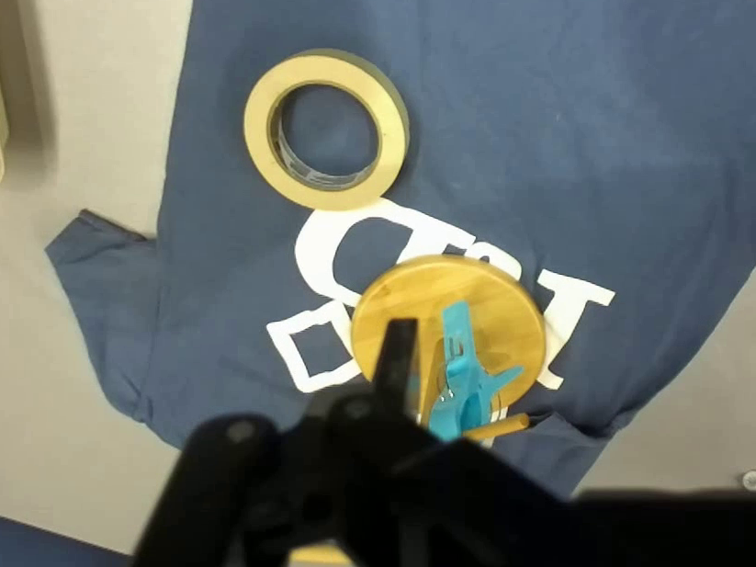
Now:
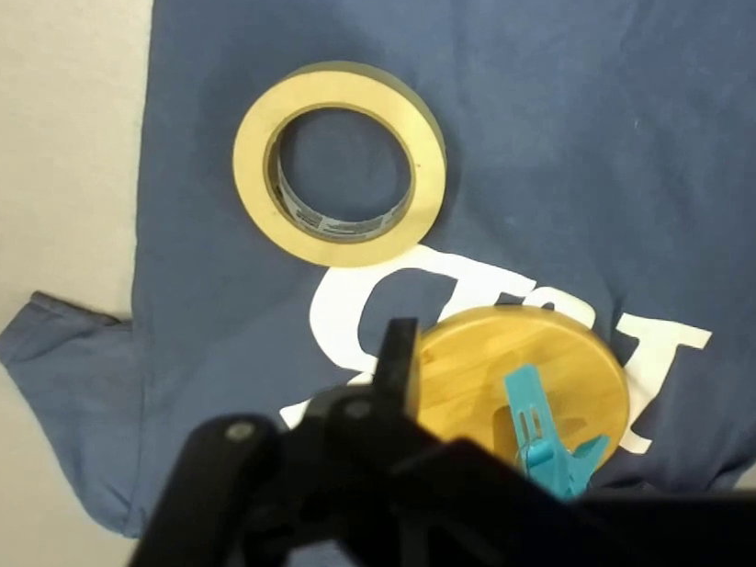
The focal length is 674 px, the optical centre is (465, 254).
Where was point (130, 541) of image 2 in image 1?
[138, 426]
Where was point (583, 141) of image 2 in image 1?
[516, 127]
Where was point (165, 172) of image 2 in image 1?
[192, 123]
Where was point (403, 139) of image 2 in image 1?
[375, 113]
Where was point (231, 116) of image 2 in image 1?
[246, 84]
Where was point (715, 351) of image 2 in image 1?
[617, 309]
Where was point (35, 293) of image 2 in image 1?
[83, 210]
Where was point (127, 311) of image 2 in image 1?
[152, 232]
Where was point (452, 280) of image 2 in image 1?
[409, 230]
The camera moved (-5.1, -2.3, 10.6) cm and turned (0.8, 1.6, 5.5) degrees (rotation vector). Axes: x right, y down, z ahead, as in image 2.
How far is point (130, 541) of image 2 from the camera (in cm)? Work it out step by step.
In image 1: (138, 426)
Lens distortion: small
Without the rotation = (138, 426) rotated by (-0.8, -1.6, -5.5) degrees = (132, 471)
Disparity in y = 471 - 541 = -70 px
Pixels from centre = 471 - 254 = 217 px
Depth = (focal length * move down - pixels from centre * move ahead) / disparity = (674 * (-2.3) - 217 * 10.6) / (-70) = (-1550.2 - 2300.2) / (-70) = -3850.4 / (-70) = 55.0 cm
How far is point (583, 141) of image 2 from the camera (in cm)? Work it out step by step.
In image 1: (516, 127)
Lens distortion: small
Without the rotation = (516, 127) rotated by (-0.8, -1.6, -5.5) degrees = (485, 134)
Disparity in x = 485 - 583 = -98 px
Pixels from centre = 485 - 465 = 20 px
Depth = (focal length * move right - pixels from centre * move ahead) / disparity = (674 * (-5.1) - 20 * 10.6) / (-98) = (-3437.4 - 212) / (-98) = -3649.4 / (-98) = 37.2 cm
